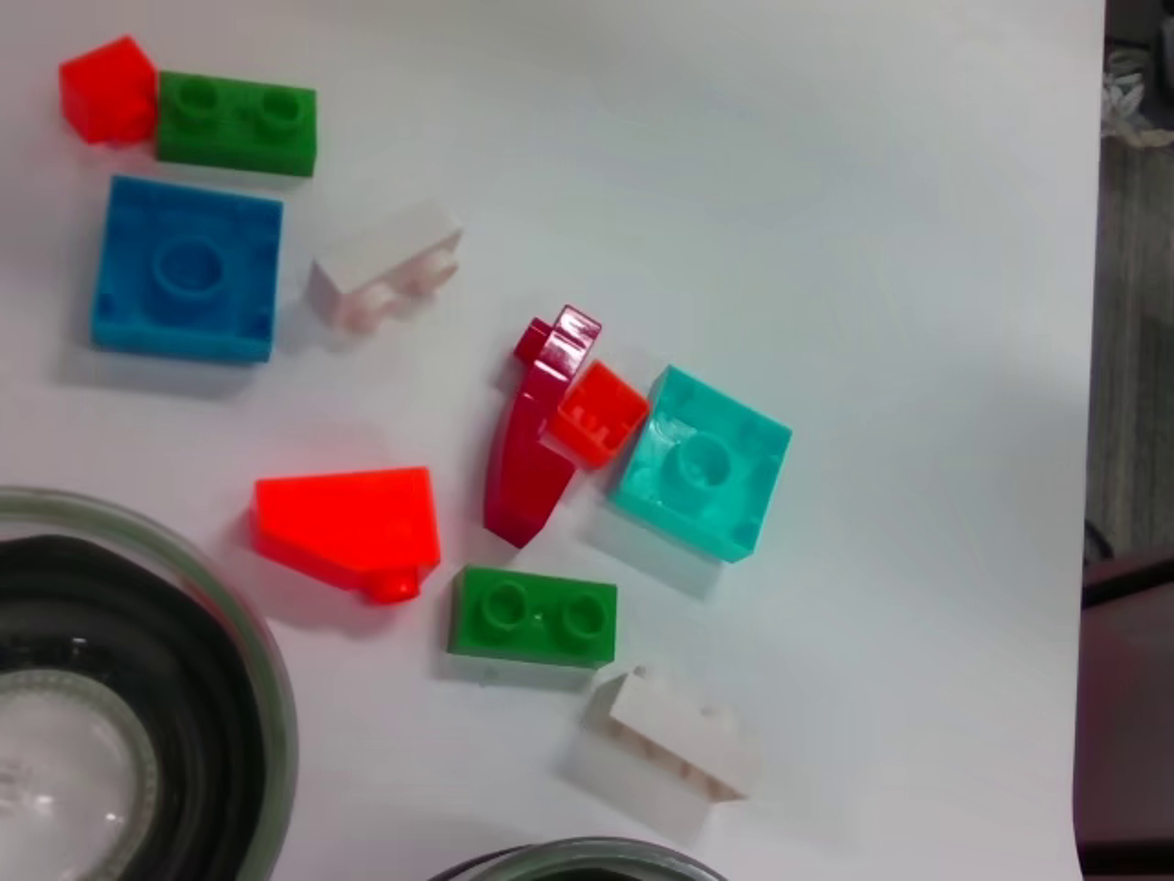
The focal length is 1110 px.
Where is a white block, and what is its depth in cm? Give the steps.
Pixel: (393, 265)
Endpoints: (319, 309), (460, 226)
Size in pixels = √((460 − 319)² + (309 − 226)²) = 164 px
True size ≈ 3.4 cm
Depth = focal length × true size / size in pixels = 1110 × 3.4 / 164 = 23.0 cm
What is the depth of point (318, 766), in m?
0.20
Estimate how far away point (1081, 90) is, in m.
0.33
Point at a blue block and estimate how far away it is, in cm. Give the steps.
Pixel: (189, 256)
Endpoints: (177, 355), (203, 190)
Size in pixels = √((203 − 177)² + (355 − 190)²) = 167 px
True size ≈ 3.3 cm
Depth = focal length × true size / size in pixels = 1110 × 3.3 / 167 = 21.9 cm
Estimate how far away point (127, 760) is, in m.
0.19
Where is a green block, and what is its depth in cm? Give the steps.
Pixel: (230, 123)
Endpoints: (232, 168), (242, 81)
Size in pixels = √((242 − 232)² + (168 − 81)²) = 88 px
True size ≈ 1.8 cm
Depth = focal length × true size / size in pixels = 1110 × 1.8 / 88 = 22.7 cm
